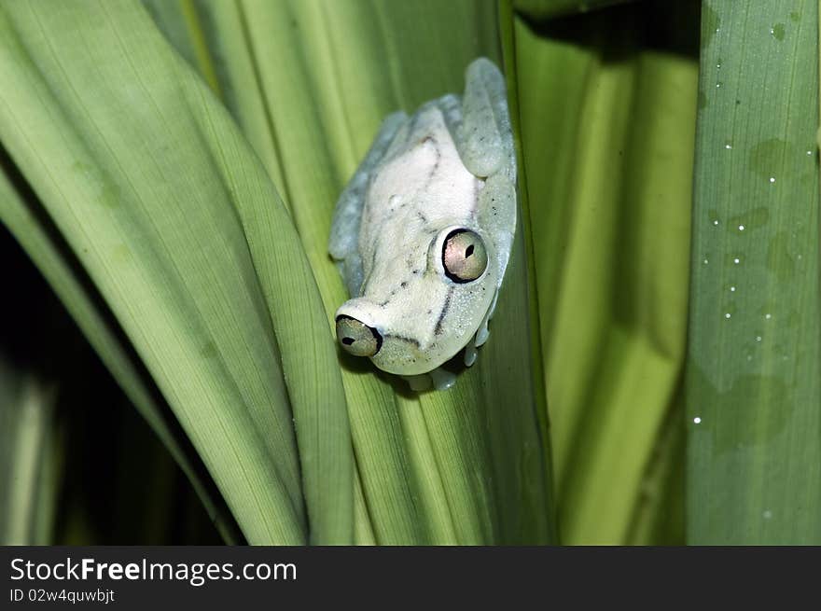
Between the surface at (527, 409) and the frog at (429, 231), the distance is 0.025 m.
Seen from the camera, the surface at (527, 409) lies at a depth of 0.134 m.
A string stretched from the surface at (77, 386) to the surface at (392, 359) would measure 0.062 m.
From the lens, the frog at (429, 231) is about 0.139 m away.
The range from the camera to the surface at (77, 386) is 0.169 m.
